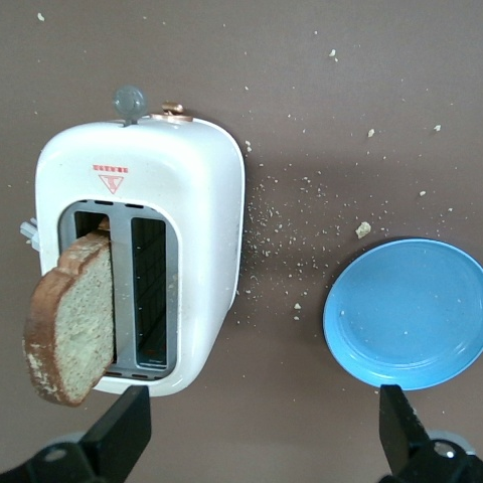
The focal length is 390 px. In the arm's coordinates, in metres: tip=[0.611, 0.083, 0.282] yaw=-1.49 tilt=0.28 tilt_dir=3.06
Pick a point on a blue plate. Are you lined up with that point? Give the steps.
Blue plate: at (411, 313)
Spot straight below the gripper: (292, 210)
Error right in the picture ≈ 0.140 m
Error up in the picture ≈ -0.128 m
Picture right, in the arm's axes = (cos(yaw), sin(yaw)) = (cos(-1.49), sin(-1.49)) = (0.081, -0.997)
Picture up, in the arm's axes = (-sin(yaw), cos(yaw)) = (0.997, 0.081)
Move = error right * picture right + error up * picture up = 0.140 * (0.081, -0.997) + (-0.128) * (0.997, 0.081) = (-0.116, -0.150) m
Goal = tip + move = (0.611, 0.083) + (-0.116, -0.150) = (0.495, -0.067) m
Length of the move = sqrt((-0.116)^2 + (-0.150)^2) = 0.190 m
Lined up (within 0.02 m)? 0.190 >= 0.02, so no
